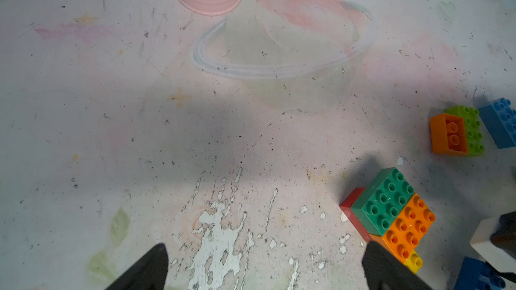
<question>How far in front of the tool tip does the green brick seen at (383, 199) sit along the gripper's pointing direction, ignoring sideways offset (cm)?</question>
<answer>About 9.1 centimetres.</answer>
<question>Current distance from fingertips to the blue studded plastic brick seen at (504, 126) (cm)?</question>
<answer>About 39.1 centimetres.</answer>
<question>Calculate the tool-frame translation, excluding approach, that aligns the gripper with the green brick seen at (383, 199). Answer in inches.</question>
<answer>4.7 inches to the right and 2.5 inches down.</answer>
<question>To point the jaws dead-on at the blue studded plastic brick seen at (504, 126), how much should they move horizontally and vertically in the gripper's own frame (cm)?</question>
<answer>33.8 centimetres to the right and 3.5 centimetres down.</answer>
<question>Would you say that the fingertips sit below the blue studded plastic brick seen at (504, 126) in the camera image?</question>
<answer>Yes.</answer>
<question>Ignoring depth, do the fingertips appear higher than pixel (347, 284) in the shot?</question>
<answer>Yes.</answer>
